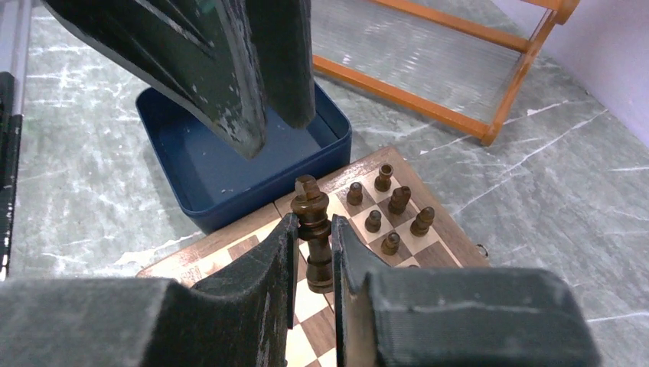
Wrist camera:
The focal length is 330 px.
Let me know the depth of the spot at pixel (439,183). Use millimeters. Just the number.
Answer:
372
Roughly how far is the spot at pixel (439,183) from the spot at pixel (110,170) in the actual scene (millimeters)? Just the number.
Answer:
383
How far from the camera would you say the spot at pixel (260,105) is (millimeters)? Just the number.
Answer:
113
Camera distance of the spot at pixel (610,220) (millimeters)? Just the number.
Answer:
346
From the spot at pixel (509,147), how far is the spot at pixel (260,105) (millimeters)? Just the number.
Answer:
368
what depth is the spot at pixel (89,170) at
Use millimeters. Just the number.
Answer:
390
